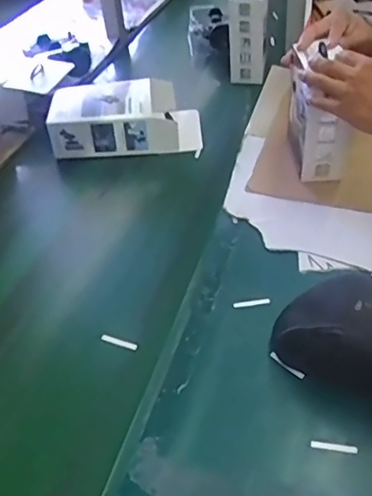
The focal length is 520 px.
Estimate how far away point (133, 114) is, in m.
0.89
